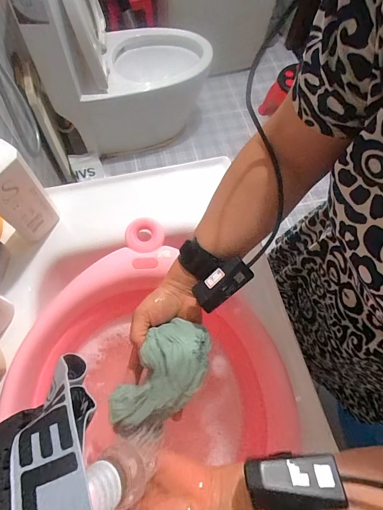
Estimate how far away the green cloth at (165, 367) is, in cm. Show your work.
Endpoints: (194, 323), (128, 435)
Actual size ≈ 14.8 cm
Size in pixels = √((194 - 128)² + (435 - 323)²) = 130 px
Focal length ≈ 320 px
Depth = focal length · actual size / size in pixels = 320 · 14.8 / 130 = 36.4 cm
